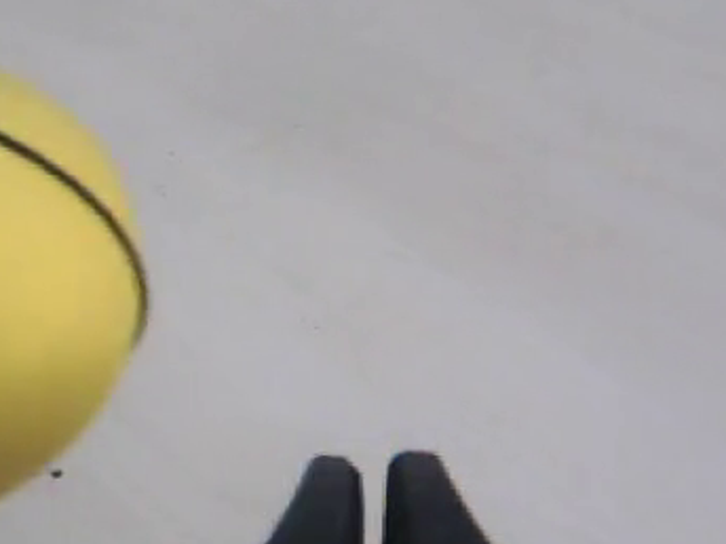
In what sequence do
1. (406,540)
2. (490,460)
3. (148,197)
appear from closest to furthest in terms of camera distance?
(406,540)
(490,460)
(148,197)

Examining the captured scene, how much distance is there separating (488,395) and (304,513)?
0.24 m

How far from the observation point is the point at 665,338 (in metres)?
0.34

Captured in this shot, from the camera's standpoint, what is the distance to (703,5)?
18.59 inches

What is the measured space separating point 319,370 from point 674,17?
0.807ft

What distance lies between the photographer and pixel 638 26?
0.47 metres

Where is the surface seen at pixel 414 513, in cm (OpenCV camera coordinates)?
(0.5, 2.3, 10.0)

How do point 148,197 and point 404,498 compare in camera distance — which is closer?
point 404,498

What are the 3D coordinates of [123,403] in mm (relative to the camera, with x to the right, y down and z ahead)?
(-80, 44, 350)

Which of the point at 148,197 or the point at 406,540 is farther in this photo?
the point at 148,197

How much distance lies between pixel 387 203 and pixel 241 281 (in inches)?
2.57

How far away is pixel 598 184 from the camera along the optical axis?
396mm

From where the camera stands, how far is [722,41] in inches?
17.74

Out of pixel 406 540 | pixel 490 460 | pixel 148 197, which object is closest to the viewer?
pixel 406 540

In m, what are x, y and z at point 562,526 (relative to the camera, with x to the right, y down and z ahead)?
(0.056, 0.072, 0.295)

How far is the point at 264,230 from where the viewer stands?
1.319 feet

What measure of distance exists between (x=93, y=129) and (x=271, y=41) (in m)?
0.10

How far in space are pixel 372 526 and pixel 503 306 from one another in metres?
0.26

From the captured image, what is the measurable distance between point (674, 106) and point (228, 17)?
227mm

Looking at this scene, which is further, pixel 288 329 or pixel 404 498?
pixel 288 329

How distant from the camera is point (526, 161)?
0.41 m

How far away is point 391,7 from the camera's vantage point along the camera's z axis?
1.671 feet

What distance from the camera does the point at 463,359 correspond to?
1.127 ft
